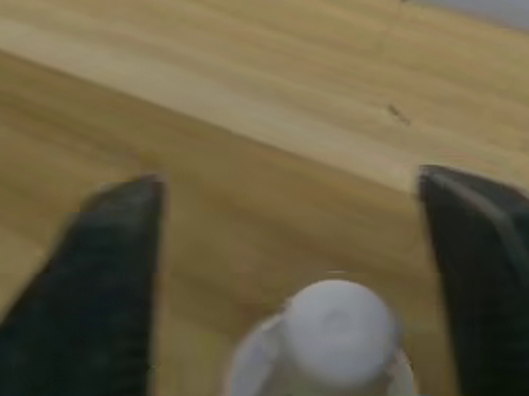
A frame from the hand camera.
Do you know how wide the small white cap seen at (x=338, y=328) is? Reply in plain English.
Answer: The physical width of the small white cap seen at (x=338, y=328) comes out to 0.014 m.
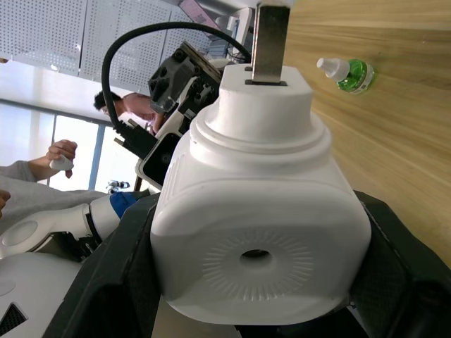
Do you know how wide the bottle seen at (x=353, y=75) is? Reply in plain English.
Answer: The physical width of the bottle seen at (x=353, y=75) comes out to 0.039 m.
